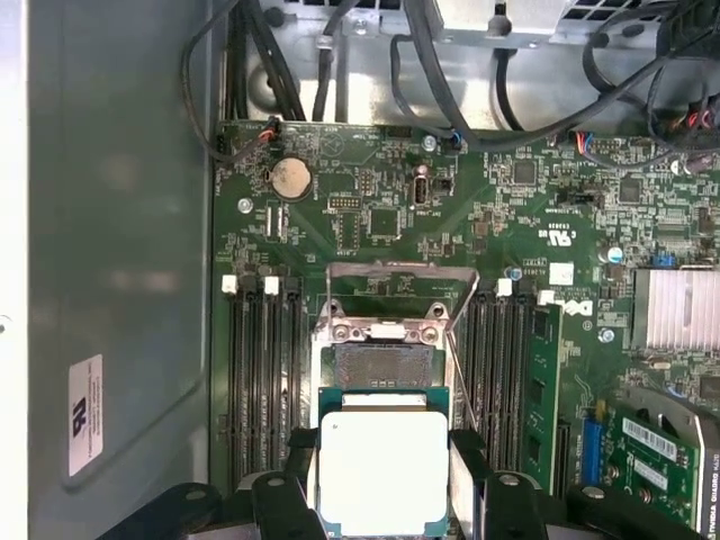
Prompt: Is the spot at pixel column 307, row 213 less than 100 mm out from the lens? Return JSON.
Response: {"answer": false}

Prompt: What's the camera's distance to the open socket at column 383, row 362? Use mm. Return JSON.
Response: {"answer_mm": 235}

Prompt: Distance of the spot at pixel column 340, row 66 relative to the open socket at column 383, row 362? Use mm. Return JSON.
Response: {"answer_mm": 164}

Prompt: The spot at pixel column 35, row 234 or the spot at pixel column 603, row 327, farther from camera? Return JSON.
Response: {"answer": "spot at pixel column 603, row 327"}

